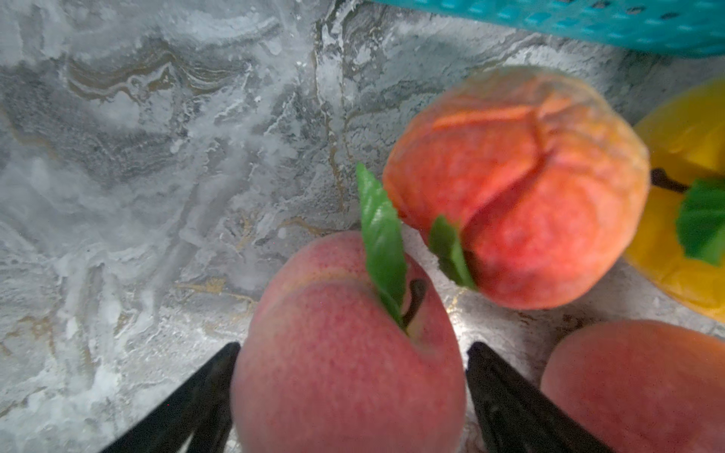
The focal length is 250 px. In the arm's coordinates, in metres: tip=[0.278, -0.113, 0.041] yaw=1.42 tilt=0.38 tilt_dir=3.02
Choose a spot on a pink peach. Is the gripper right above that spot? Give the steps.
Pink peach: at (337, 392)
Where the gripper would land: (357, 357)
Error right in the picture ≈ -0.004 m
Error up in the picture ≈ 0.014 m, after correcting for the viewing angle (in raw pixels, the point is below the landing spot)
Picture right, in the arm's axes = (cos(yaw), sin(yaw)) = (cos(1.42), sin(1.42)) = (0.150, 0.989)
Picture up, in the arm's axes = (-sin(yaw), cos(yaw)) = (-0.989, 0.150)
Move = error right · picture right + error up · picture up = -0.004 · (0.150, 0.989) + 0.014 · (-0.989, 0.150) = (-0.014, -0.002) m
Goal = tip + move = (0.278, -0.113) + (-0.014, -0.002) = (0.264, -0.115) m
Length of the move = √((-0.014)² + (-0.002)²) = 0.014 m
Lined up (within 0.02 m)? 0.014 < 0.02, so yes
